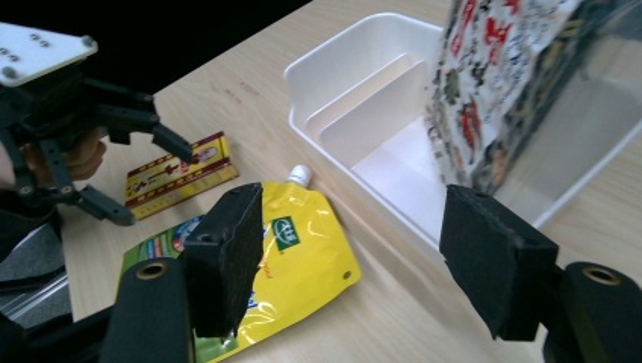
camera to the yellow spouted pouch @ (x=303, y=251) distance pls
26.6 cm
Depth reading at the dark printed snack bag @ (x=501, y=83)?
17.2 cm
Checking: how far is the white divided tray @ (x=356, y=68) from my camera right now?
33.6 cm
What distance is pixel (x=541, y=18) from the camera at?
14.0 cm
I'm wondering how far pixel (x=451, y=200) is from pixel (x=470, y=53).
15.4 cm
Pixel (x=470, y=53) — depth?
20.7 cm
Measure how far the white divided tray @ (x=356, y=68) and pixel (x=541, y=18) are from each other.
20.9 cm
